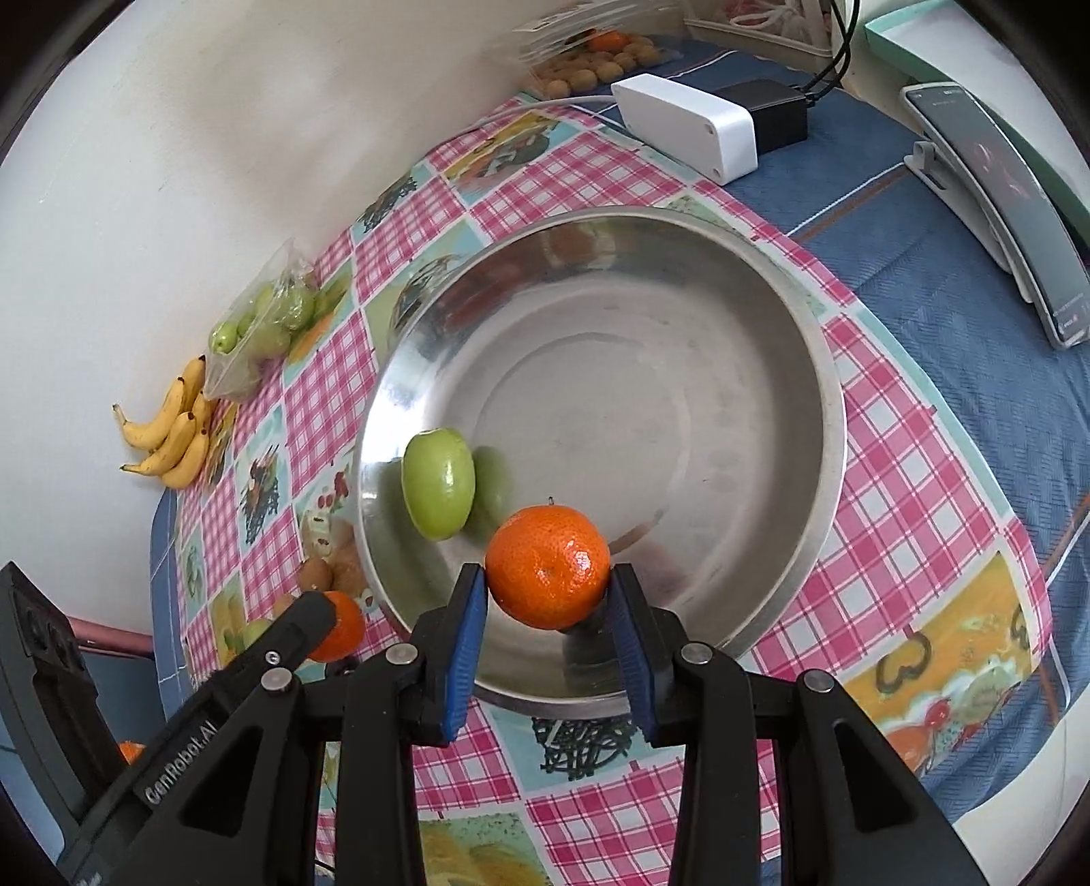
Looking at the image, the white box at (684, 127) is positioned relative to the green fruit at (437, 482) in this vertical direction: up.
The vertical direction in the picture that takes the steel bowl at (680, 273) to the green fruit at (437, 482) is down.
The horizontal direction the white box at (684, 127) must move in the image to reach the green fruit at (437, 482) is left.
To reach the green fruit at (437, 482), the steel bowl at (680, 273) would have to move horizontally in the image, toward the left.
